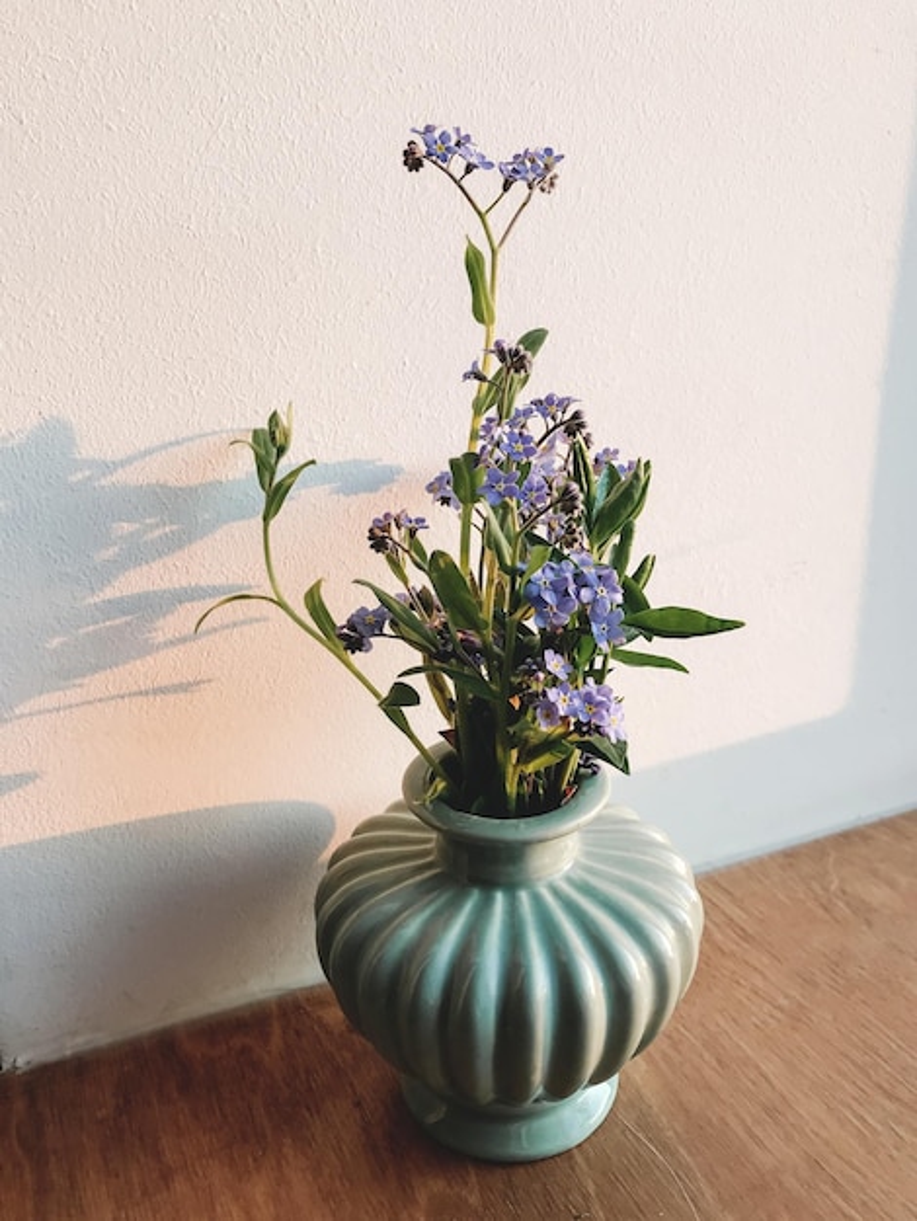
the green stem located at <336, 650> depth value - 0.474 m
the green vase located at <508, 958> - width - 0.091 m
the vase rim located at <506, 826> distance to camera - 0.455 m
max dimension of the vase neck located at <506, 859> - 0.034 m
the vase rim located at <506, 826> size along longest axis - 0.046 m
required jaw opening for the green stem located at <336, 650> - 0.003 m
